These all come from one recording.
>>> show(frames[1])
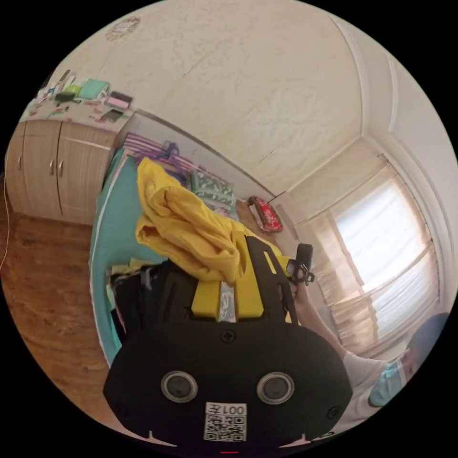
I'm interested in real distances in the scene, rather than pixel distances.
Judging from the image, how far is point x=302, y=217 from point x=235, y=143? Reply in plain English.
Point x=235, y=143 lies at a distance from point x=302, y=217 of about 1.131 m.
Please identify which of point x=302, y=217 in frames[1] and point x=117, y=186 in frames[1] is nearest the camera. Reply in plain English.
Of point x=302, y=217 in frames[1] and point x=117, y=186 in frames[1], the one in front from the camera's view is point x=117, y=186 in frames[1].
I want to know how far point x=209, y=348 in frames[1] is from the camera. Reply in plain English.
The distance from the camera to point x=209, y=348 in frames[1] is 0.041 m.
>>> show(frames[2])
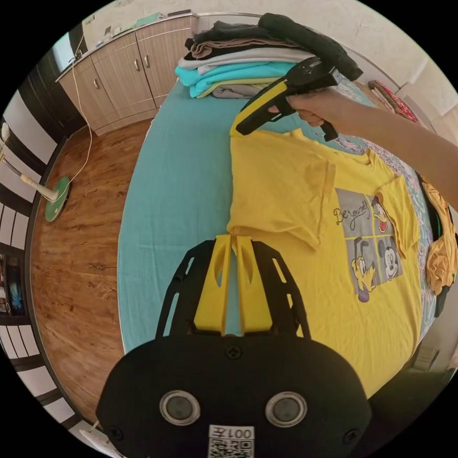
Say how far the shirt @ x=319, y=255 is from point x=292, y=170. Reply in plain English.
The shirt @ x=319, y=255 and point x=292, y=170 sit about 0.130 m from each other.
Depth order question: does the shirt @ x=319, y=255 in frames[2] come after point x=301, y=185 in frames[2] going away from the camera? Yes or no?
no
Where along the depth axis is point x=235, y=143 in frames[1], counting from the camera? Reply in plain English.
From the lens, point x=235, y=143 in frames[1] is about 0.785 m away.
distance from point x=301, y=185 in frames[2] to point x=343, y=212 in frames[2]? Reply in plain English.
distance from point x=301, y=185 in frames[2] to point x=343, y=212 in frames[2] is roughly 0.082 m
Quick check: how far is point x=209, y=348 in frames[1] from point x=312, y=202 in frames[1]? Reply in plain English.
The estimated distance from point x=312, y=202 in frames[1] to point x=209, y=348 in frames[1] is 1.705 m.
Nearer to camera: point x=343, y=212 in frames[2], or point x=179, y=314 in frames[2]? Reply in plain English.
For point x=343, y=212 in frames[2] versus point x=179, y=314 in frames[2], closer to the camera is point x=179, y=314 in frames[2].
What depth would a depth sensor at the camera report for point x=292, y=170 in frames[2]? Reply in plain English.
Along the camera's viewing axis, point x=292, y=170 in frames[2] is 0.205 m out.
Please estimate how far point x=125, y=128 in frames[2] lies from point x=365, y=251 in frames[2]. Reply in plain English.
Point x=125, y=128 in frames[2] and point x=365, y=251 in frames[2] sit about 1.778 m from each other.
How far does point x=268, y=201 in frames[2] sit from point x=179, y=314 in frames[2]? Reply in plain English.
As the crow flies, point x=179, y=314 in frames[2] to point x=268, y=201 in frames[2] is 0.167 m.
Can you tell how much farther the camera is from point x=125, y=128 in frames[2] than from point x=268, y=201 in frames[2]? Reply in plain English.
Behind point x=268, y=201 in frames[2], at a greater camera distance, sits point x=125, y=128 in frames[2], by 0.834 m.
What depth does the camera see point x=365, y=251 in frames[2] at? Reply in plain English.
The camera sees point x=365, y=251 in frames[2] at a depth of 0.174 m.
